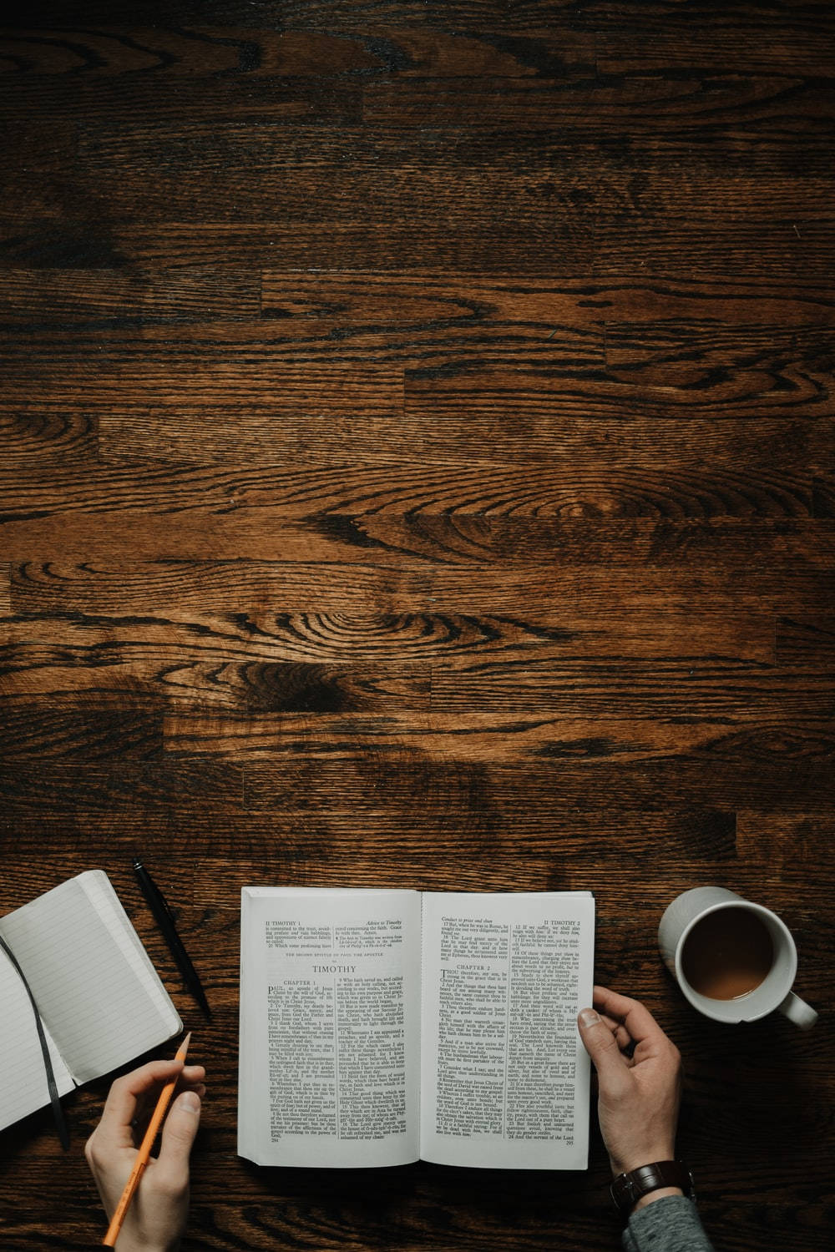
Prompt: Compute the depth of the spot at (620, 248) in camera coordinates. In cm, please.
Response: 85.7

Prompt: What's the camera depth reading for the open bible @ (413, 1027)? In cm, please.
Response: 79.8

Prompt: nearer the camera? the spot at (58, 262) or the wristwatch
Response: wristwatch

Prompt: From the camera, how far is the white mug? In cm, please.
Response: 75.5

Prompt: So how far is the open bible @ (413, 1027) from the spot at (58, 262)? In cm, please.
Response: 66.2

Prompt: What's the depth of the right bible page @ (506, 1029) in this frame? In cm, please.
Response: 79.6

